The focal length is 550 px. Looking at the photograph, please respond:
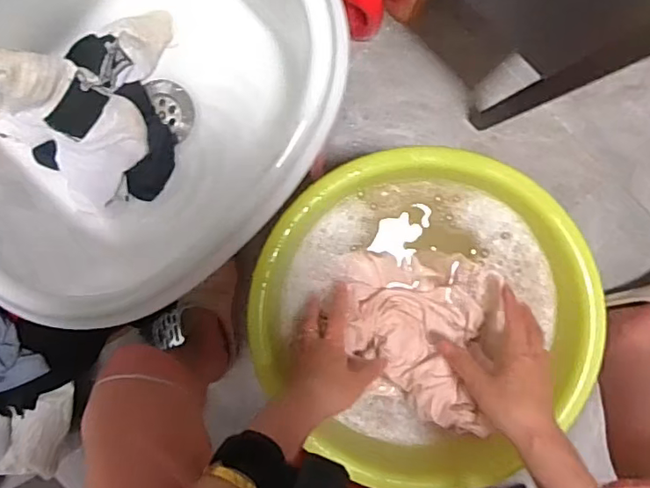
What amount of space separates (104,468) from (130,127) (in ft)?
1.271

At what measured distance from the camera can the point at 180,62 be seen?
670 mm

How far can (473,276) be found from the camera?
2.010ft

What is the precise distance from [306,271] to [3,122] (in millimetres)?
391

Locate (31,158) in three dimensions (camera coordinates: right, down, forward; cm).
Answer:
(-36.0, -10.5, 63.7)

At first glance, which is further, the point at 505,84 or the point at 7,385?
the point at 505,84

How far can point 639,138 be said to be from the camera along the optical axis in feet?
2.974

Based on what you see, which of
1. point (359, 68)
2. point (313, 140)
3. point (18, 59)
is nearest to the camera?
point (313, 140)

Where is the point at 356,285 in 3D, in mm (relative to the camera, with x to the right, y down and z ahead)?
(33, 45, 608)

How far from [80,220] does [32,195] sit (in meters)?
0.069

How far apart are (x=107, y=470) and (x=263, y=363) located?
7.16 inches

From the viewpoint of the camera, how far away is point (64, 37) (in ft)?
2.041

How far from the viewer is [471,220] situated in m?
0.607

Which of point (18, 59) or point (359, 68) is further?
point (359, 68)

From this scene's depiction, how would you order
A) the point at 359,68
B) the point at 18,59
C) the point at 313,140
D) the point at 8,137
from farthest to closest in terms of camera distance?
the point at 359,68, the point at 8,137, the point at 18,59, the point at 313,140

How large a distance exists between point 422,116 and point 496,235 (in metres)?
0.353

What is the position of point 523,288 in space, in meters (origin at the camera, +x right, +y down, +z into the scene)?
(0.209, 0.048, 0.615)

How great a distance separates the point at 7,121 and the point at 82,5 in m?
0.160

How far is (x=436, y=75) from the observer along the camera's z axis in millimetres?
886

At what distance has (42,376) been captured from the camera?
0.609m

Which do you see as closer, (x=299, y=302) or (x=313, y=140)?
(x=313, y=140)

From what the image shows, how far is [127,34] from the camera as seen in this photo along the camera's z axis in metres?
0.607

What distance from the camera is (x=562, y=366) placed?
59.5 cm
